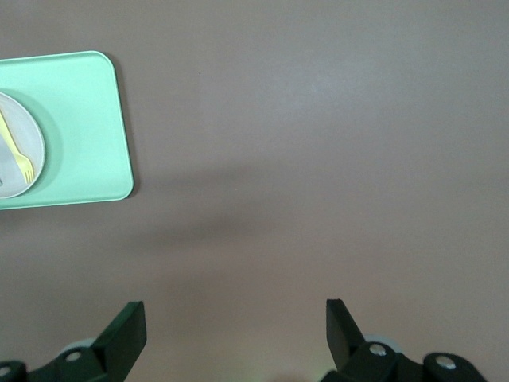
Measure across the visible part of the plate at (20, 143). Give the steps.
Actual size ≈ 16.0 cm
Opposite edges: (22, 106), (22, 192)
Size in the image = 192 - 106 = 86 px
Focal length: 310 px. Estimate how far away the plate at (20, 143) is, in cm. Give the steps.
Distance from the camera = focal length * actual size / size in the image = 310 * 16.0 / 86 = 57.7 cm
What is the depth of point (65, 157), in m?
0.572
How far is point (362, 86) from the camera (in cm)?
53.1
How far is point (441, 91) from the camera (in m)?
0.528
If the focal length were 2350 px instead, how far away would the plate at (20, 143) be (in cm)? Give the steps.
Distance from the camera = focal length * actual size / size in the image = 2350 * 16.0 / 86 = 437.2 cm
